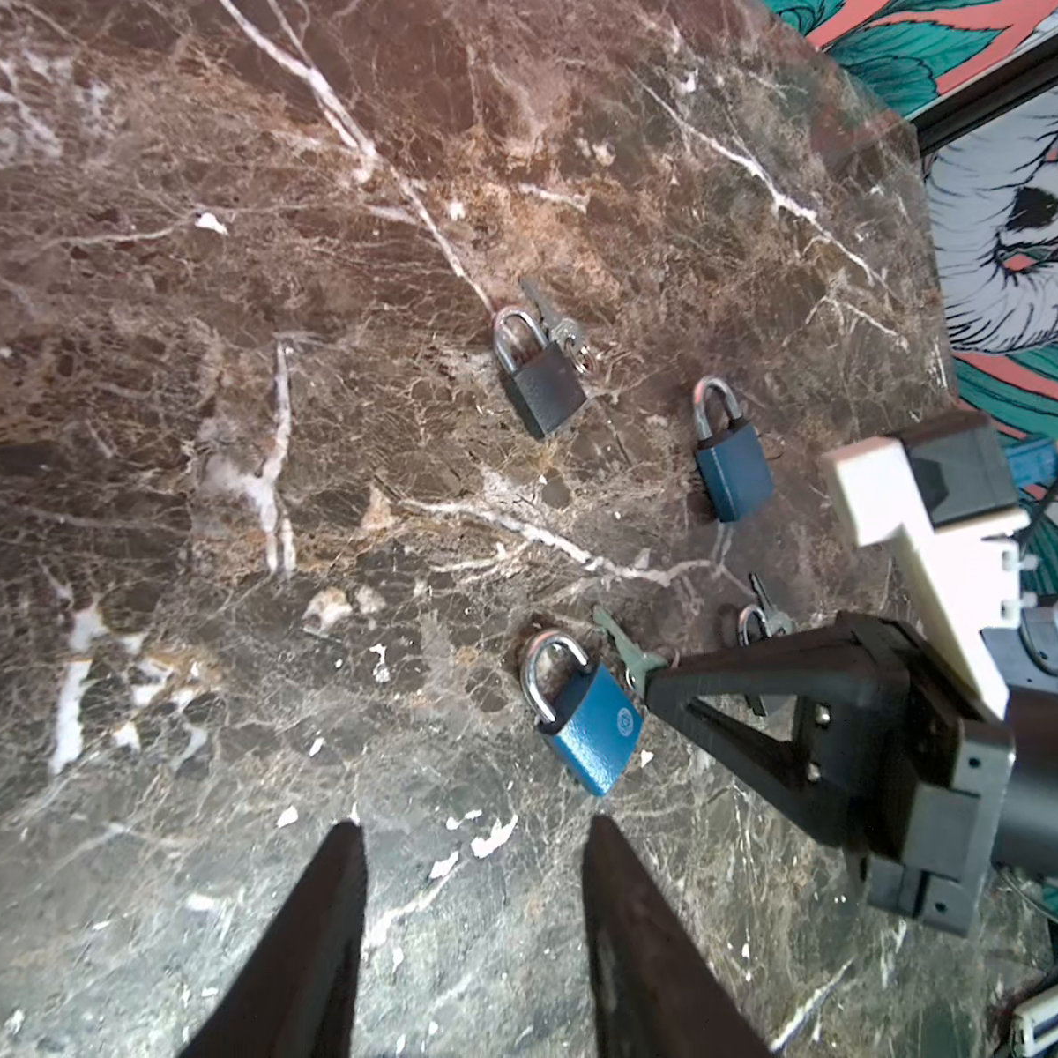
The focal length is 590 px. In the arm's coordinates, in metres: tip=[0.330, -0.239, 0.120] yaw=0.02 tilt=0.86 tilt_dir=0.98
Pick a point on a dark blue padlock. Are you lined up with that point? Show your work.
Dark blue padlock: at (592, 721)
Spot straight below the gripper: (265, 755)
Offset right in the picture ≈ 0.121 m
Offset up in the picture ≈ 0.003 m
Picture right, in the arm's axes = (cos(yaw), sin(yaw)) = (cos(0.02), sin(0.02)) = (1.000, 0.020)
Picture up, in the arm's axes = (-sin(yaw), cos(yaw)) = (-0.020, 1.000)
Move = offset right · picture right + offset up · picture up = 0.121 · (1.000, 0.020) + 0.003 · (-0.020, 1.000) = (0.121, 0.005) m
Target = tip + move = (0.330, -0.239) + (0.121, 0.005) = (0.451, -0.234) m
Distance to move = √(0.121² + 0.005²) = 0.121 m
Lined up (within 0.02 m)? 0.121 ≥ 0.02, so no
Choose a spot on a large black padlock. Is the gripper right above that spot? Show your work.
Large black padlock: at (545, 391)
Spot straight below the gripper: (265, 755)
Offset right in the picture ≈ 0.101 m
Offset up in the picture ≈ 0.126 m
Picture right, in the arm's axes = (cos(yaw), sin(yaw)) = (cos(0.02), sin(0.02)) = (1.000, 0.020)
Picture up, in the arm's axes = (-sin(yaw), cos(yaw)) = (-0.020, 1.000)
Move = offset right · picture right + offset up · picture up = 0.101 · (1.000, 0.020) + 0.126 · (-0.020, 1.000) = (0.098, 0.128) m
Target = tip + move = (0.330, -0.239) + (0.098, 0.128) = (0.428, -0.111) m
Distance to move = √(0.098² + 0.128²) = 0.161 m
Lined up (within 0.02 m)? 0.161 ≥ 0.02, so no
